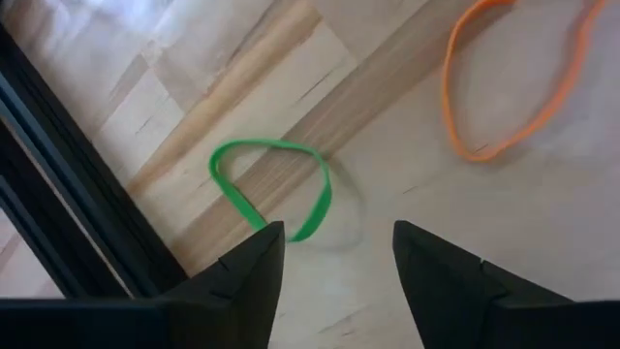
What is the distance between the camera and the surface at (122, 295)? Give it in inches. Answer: Approximately 7.1 inches.
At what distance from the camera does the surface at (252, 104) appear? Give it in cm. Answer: Approximately 14.8 centimetres.
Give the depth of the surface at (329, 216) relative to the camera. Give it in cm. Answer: Approximately 14.5 centimetres.
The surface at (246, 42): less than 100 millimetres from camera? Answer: No.
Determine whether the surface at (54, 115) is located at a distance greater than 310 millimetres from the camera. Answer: No.
